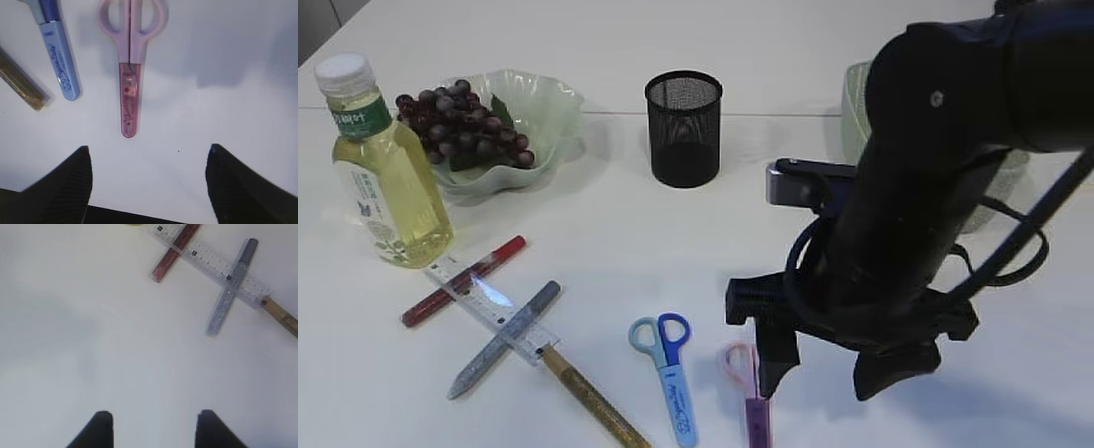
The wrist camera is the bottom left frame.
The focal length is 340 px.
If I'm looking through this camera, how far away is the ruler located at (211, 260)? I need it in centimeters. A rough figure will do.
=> 41 cm
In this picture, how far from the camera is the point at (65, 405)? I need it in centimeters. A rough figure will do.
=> 38 cm
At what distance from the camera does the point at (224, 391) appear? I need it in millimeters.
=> 394 mm
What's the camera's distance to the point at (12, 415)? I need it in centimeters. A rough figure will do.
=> 38 cm
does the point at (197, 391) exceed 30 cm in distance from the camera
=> yes
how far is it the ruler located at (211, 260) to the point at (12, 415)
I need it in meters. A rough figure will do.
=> 0.29 m
